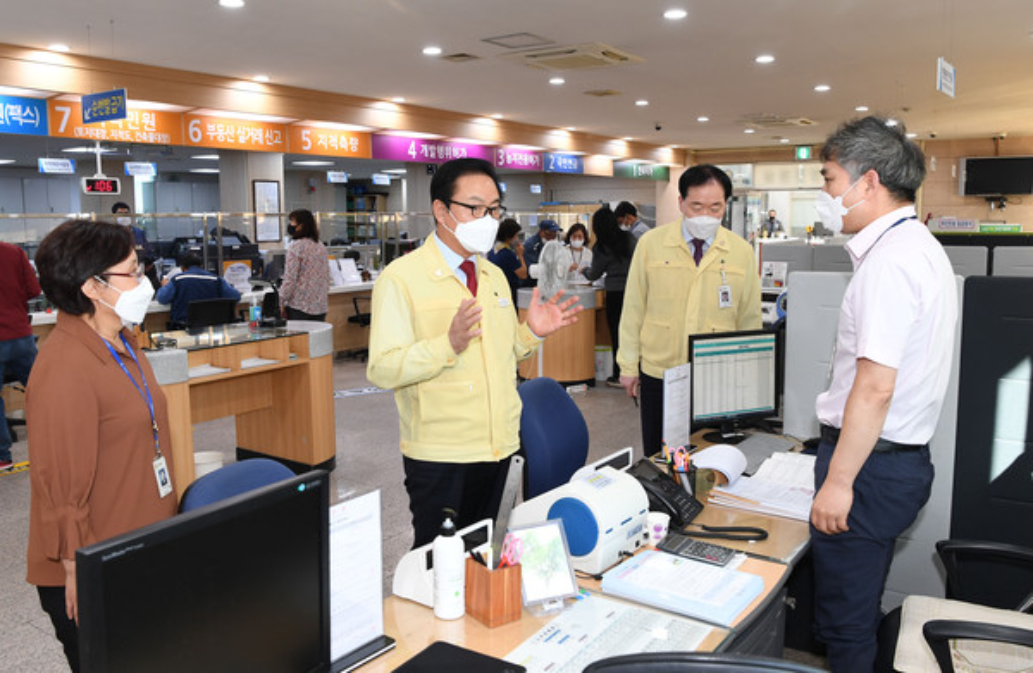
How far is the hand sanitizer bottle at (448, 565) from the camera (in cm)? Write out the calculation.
Opposite edges: (448, 509), (448, 620)
Physical size: about 23.6 cm
Apparent size = 620 - 509 = 111 px
Focal length: about 830 px
Depth = focal length * physical size / apparent size = 830 * 23.6 / 111 = 176.5 cm
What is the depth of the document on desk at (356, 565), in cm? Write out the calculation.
Opposite edges: (354, 496), (357, 649)
Physical size: about 29.2 cm
Apparent size = sqrt((357 - 354)^2 + (649 - 496)^2) = 153 px
Depth = focal length * physical size / apparent size = 830 * 29.2 / 153 = 158.4 cm
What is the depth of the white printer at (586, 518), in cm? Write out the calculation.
Opposite edges: (510, 520), (648, 520)
Physical size: about 34.0 cm
Apparent size = 648 - 510 = 138 px
Depth = focal length * physical size / apparent size = 830 * 34.0 / 138 = 204.5 cm
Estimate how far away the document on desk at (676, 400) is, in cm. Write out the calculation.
Opposite edges: (677, 366), (676, 448)
Physical size: about 29.5 cm
Apparent size = sqrt((677 - 676)^2 + (448 - 366)^2) = 82 px
Depth = focal length * physical size / apparent size = 830 * 29.5 / 82 = 298.6 cm
